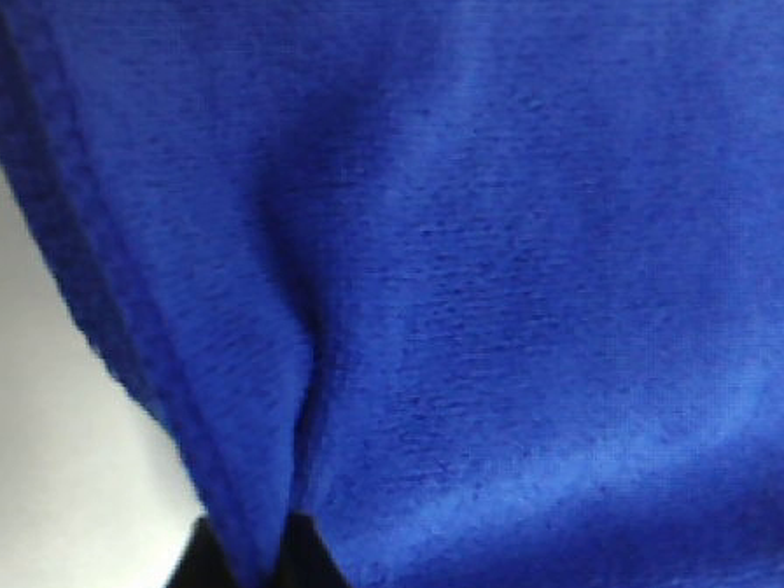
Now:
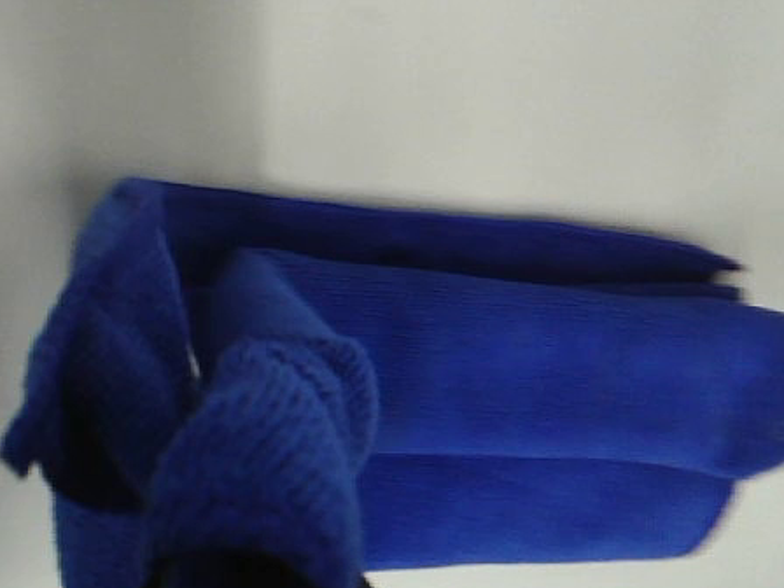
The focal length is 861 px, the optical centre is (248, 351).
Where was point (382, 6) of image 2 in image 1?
out of view
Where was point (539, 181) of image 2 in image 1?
out of view
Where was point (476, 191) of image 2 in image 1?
out of view
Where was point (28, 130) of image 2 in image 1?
out of view
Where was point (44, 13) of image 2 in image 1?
out of view
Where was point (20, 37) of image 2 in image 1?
out of view
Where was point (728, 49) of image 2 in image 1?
out of view
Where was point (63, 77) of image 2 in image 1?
out of view
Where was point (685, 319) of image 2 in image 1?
out of view
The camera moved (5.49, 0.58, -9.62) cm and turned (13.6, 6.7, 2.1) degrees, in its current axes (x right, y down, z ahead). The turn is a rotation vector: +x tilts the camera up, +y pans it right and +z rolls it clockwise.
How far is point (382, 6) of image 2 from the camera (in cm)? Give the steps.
Match in image 1: out of view, so can't triangulate
Depth ~ 24.2 cm
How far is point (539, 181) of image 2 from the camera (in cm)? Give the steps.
Match in image 1: out of view, so can't triangulate
Depth ~ 27.0 cm
